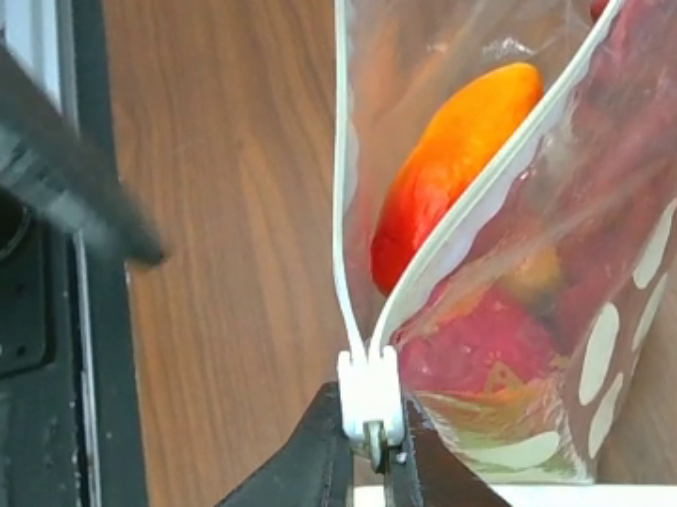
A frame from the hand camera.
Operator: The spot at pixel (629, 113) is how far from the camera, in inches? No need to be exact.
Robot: 7
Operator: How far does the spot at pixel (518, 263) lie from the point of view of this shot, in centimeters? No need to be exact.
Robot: 16
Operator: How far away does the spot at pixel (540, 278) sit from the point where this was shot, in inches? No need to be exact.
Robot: 7
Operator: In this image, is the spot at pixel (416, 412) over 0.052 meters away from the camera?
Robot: Yes.
